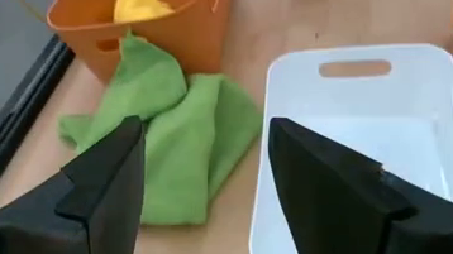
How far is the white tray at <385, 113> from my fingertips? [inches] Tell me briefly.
Around 12.9 inches to the white tray.
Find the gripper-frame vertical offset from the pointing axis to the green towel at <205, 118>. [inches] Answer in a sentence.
It's 4.3 inches down.
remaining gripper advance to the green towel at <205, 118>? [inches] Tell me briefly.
9.4 inches forward.
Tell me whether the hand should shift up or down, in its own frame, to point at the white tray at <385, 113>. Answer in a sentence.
Move down.
